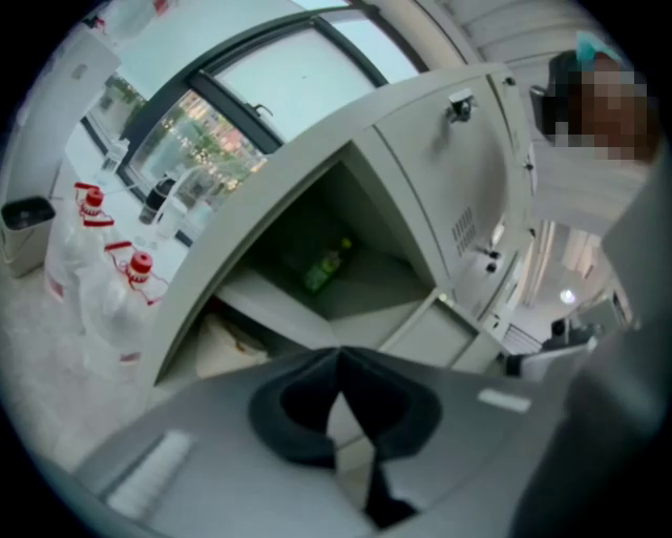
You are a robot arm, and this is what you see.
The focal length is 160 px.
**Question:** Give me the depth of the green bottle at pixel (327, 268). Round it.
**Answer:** Roughly 41cm.

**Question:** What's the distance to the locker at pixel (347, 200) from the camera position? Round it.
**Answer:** Roughly 31cm.

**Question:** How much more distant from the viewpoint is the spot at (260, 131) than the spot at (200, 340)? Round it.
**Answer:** Roughly 33cm.

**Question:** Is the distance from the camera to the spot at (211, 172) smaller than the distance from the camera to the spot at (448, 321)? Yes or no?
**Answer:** No.

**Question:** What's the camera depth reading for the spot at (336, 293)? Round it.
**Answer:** Roughly 43cm.

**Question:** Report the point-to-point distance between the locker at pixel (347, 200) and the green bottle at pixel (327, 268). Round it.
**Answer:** Roughly 18cm.

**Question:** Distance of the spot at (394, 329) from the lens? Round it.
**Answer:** Roughly 26cm.

